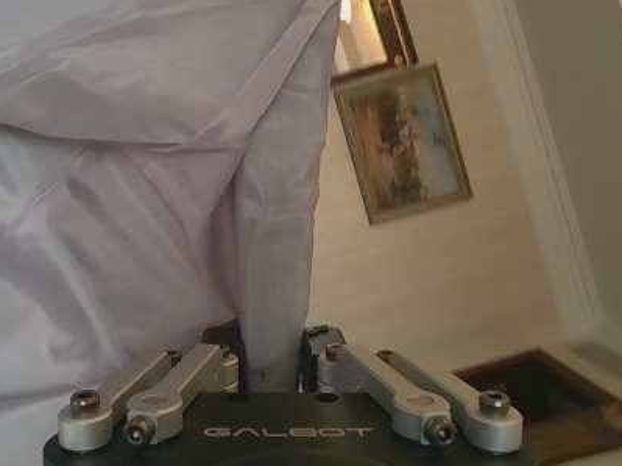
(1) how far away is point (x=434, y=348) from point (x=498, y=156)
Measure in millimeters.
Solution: 1186 mm
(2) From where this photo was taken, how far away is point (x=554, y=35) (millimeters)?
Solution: Looks like 3258 mm.
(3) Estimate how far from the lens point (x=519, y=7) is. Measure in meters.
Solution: Looks like 3.497 m.
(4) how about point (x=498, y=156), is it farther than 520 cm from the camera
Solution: No
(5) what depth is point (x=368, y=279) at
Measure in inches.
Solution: Close to 145.8 in.
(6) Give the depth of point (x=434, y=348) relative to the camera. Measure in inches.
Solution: Around 147.6 in.
